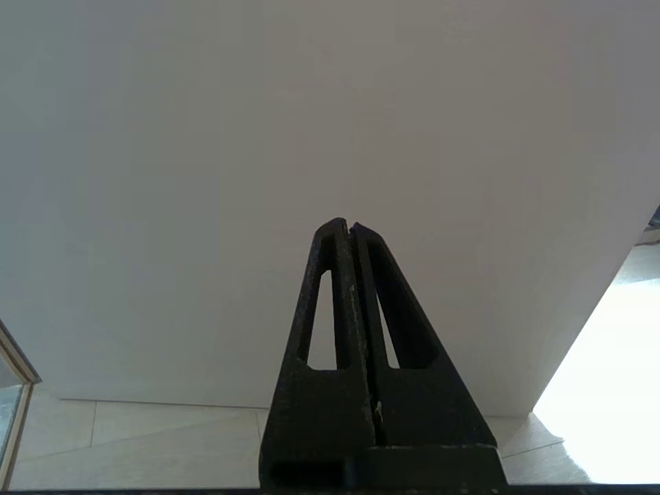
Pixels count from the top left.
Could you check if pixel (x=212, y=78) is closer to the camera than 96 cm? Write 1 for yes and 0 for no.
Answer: 1
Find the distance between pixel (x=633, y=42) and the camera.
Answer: 42.7 cm
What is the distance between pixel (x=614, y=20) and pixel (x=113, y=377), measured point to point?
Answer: 87.2 cm
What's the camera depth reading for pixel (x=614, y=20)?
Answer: 41.5 cm
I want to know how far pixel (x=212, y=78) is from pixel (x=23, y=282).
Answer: 44.3 cm
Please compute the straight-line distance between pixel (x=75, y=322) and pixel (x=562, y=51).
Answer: 73.9 cm
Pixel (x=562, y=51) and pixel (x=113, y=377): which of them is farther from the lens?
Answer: pixel (x=113, y=377)
